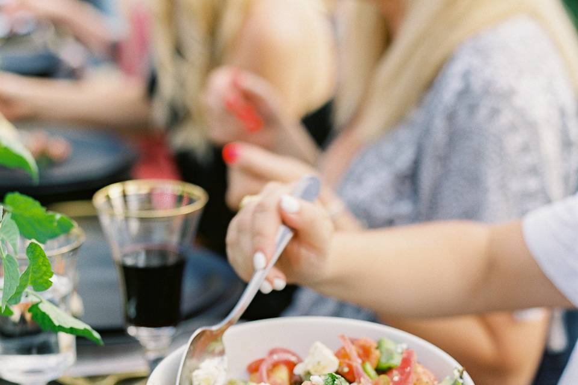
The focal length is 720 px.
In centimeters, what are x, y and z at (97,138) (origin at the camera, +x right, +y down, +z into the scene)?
(-50, -14, 187)

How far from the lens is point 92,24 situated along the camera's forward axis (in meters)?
3.12

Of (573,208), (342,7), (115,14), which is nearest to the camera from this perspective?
(573,208)

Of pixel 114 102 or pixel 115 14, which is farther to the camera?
pixel 115 14

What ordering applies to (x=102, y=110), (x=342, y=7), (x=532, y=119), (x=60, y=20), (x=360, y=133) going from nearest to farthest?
(x=532, y=119), (x=360, y=133), (x=342, y=7), (x=102, y=110), (x=60, y=20)

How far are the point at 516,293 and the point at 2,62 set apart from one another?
7.18 feet

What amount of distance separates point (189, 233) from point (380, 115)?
621mm

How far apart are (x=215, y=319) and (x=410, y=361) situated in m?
0.43

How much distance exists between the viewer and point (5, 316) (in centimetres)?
65

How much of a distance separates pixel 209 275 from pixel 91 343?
0.90ft

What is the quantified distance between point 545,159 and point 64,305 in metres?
0.76

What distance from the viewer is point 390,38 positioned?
1607 mm

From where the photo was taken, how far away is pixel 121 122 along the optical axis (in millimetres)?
2441

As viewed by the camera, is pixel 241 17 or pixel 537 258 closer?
pixel 537 258

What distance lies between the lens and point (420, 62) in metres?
1.28

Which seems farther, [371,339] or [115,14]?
[115,14]

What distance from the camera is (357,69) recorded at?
1618 mm

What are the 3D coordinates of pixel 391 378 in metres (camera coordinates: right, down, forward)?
(0.08, 0.15, 0.57)

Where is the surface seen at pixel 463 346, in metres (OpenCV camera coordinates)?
(0.27, 0.24, 1.10)

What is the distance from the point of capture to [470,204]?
114 cm

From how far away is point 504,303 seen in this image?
89 cm

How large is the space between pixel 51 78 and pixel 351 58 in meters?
1.51

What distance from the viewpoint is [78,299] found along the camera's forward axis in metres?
0.93
